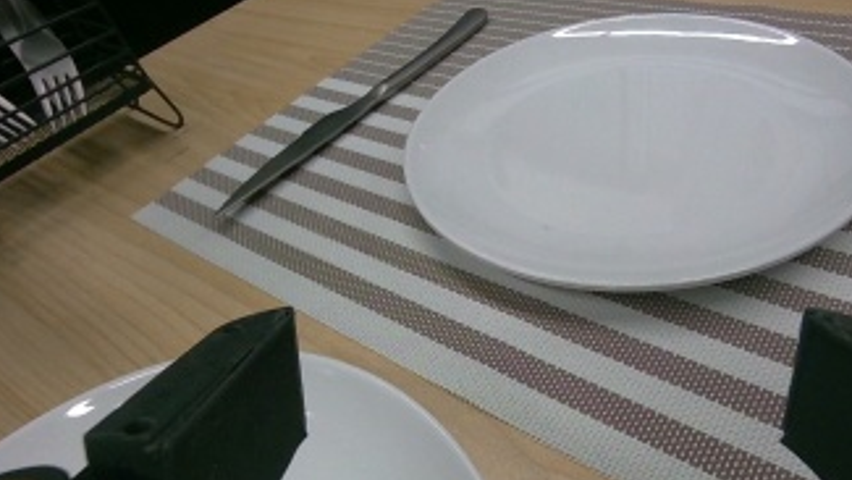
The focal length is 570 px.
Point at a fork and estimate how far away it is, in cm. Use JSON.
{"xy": [38, 48], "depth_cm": 32.1}
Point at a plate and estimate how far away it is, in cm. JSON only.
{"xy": [651, 150], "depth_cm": 25.4}
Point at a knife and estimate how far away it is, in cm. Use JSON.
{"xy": [326, 129], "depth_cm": 31.3}
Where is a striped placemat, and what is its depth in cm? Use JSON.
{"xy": [640, 379], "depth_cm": 18.4}
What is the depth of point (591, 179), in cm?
24.8
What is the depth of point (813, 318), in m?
0.087
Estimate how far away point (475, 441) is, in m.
0.180
